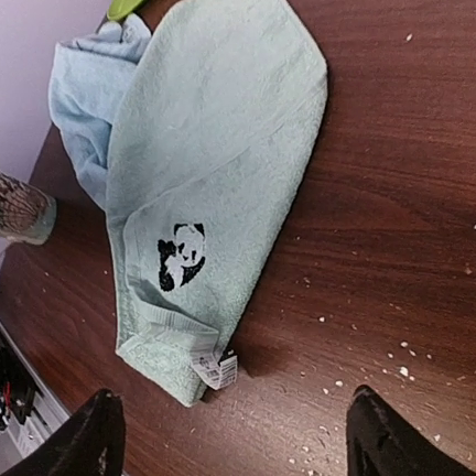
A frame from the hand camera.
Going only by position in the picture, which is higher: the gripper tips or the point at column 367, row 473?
the gripper tips
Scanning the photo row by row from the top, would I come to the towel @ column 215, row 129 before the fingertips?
yes
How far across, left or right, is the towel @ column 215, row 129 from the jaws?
left by 0.013 m
